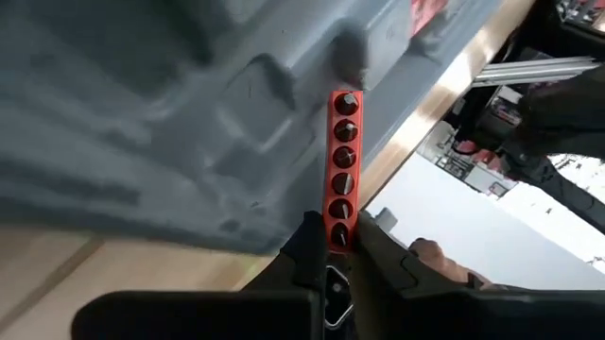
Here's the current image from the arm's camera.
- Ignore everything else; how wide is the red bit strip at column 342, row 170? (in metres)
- 0.011 m.
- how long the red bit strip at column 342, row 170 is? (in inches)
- 1.9 in.
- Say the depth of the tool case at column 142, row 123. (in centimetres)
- 6.3 cm.
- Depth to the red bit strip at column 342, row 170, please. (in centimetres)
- 9.7 cm.
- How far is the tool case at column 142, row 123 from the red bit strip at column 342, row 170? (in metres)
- 0.058 m.
